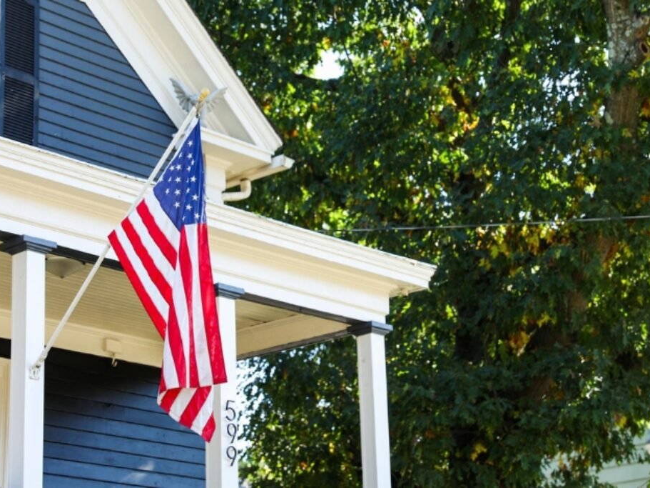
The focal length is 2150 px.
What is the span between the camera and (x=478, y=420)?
26328 mm

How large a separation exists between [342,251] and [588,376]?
332 inches

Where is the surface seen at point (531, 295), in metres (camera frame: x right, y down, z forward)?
(2.50, 0.62, 26.08)

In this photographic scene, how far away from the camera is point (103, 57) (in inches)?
783

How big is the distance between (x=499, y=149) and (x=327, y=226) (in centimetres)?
717

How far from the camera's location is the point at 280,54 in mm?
31614

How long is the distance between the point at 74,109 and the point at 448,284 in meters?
10.3

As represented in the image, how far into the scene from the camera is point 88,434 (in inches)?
775

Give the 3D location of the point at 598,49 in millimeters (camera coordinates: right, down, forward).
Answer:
(3407, -2414, 26782)

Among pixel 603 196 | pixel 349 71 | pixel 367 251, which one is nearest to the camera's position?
pixel 367 251

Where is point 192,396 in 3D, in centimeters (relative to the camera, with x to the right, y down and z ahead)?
(-91, 105, 1480)

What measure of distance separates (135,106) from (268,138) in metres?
2.12

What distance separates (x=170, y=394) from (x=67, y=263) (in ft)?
9.64

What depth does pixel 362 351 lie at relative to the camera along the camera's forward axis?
750 inches

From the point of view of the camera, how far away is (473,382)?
86.3 feet

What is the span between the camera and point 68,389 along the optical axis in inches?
775

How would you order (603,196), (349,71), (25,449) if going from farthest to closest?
(349,71) > (603,196) > (25,449)

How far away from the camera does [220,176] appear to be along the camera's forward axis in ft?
70.4

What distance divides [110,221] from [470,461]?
1179 centimetres

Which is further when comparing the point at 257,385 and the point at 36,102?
the point at 257,385

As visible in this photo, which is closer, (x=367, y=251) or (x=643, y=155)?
(x=367, y=251)

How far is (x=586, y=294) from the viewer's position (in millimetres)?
26298
